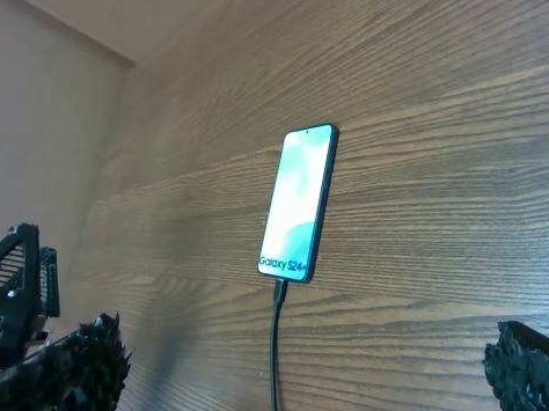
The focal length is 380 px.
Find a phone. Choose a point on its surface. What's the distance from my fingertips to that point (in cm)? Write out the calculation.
Where the fingertips would meet: pixel (315, 338), depth ≈ 9.5 cm
Phone: pixel (310, 142), depth ≈ 38.7 cm
Forward = object depth - fingertip depth = 38.7 - 9.5 = 29.2 cm
Right of the fingertips ≈ -0.5 cm
Down from the fingertips ≈ -9.4 cm
Total distance = √(forward² + right² + down²) = √(29.2² + (-0.5)² + (-9.4)²) = 30.7 cm
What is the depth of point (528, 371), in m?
0.082
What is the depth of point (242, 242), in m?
0.436
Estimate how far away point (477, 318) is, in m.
0.240
